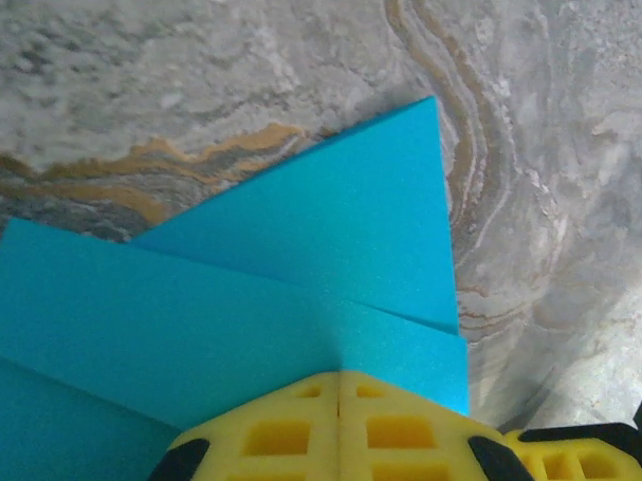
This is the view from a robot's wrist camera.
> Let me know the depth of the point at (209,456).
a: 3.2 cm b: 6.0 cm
b
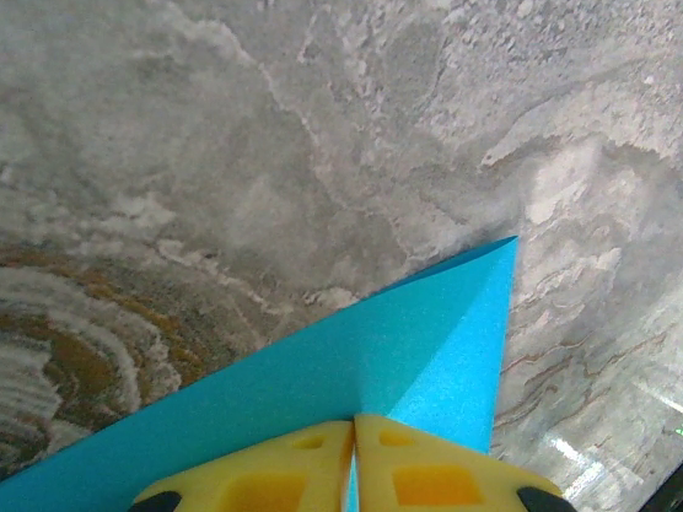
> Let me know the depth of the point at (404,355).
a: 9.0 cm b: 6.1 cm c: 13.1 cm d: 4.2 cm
a
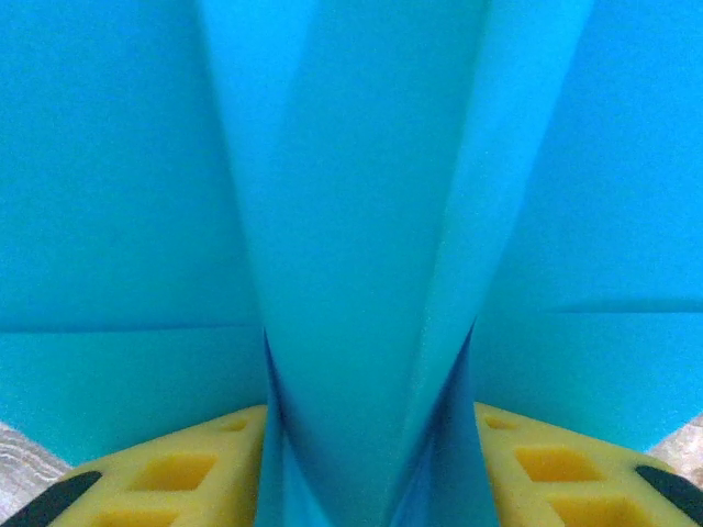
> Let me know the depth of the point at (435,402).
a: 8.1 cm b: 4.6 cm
a
